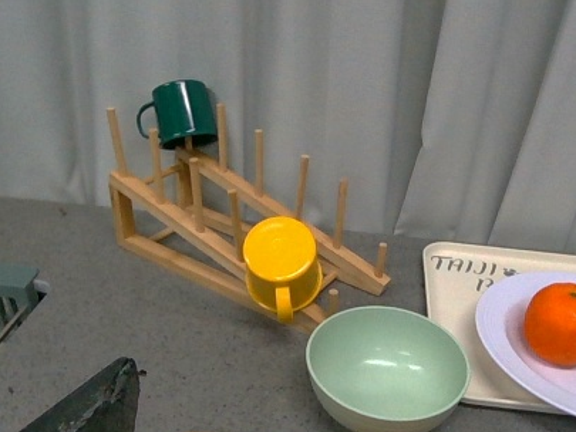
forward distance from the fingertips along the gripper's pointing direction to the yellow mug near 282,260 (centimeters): 37
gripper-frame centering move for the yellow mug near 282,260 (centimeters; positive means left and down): (4, 18)
